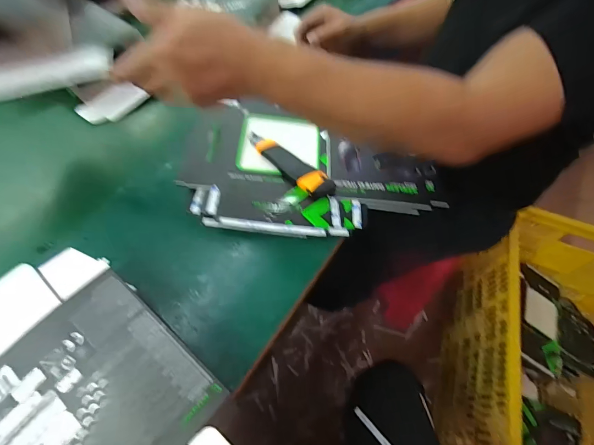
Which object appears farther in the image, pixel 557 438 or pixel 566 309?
pixel 566 309

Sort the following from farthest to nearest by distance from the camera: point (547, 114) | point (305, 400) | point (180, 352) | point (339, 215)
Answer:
point (305, 400), point (339, 215), point (547, 114), point (180, 352)

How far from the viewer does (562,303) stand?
1168 millimetres

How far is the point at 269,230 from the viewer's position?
17.83 inches

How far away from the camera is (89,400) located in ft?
0.935

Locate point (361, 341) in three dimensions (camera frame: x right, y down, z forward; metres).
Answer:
(0.223, 0.411, 1.140)

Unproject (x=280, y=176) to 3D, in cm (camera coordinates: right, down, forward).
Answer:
(-2.6, -7.0, 50.4)

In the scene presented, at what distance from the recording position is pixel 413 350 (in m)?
1.112

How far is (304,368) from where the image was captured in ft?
3.525

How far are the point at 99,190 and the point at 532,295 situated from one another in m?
1.226

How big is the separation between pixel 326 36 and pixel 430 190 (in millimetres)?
369

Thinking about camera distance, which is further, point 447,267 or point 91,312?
point 447,267

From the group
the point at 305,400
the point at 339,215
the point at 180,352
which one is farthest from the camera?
the point at 305,400

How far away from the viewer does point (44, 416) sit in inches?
10.97

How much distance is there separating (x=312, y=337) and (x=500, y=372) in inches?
22.75

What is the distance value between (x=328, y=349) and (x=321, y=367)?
8.1 cm

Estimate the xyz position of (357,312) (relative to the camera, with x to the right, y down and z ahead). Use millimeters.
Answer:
(211, 316, 1159)

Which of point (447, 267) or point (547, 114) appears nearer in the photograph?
point (547, 114)

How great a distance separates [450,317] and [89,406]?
1.107 metres

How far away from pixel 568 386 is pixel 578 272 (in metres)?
0.383

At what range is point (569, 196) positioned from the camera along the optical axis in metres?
1.630

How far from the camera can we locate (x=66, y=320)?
1.026 ft

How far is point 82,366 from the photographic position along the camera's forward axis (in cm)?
29.6
